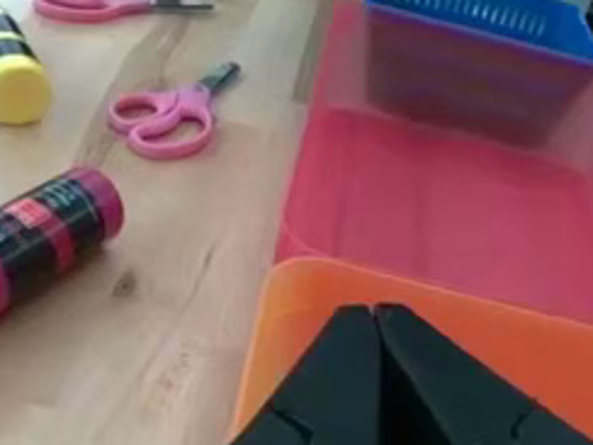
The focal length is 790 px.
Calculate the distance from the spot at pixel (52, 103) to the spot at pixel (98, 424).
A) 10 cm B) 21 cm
B
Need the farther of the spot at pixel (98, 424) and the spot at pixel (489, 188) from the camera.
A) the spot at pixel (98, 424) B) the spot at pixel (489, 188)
B
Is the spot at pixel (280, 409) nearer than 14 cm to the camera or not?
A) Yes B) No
A
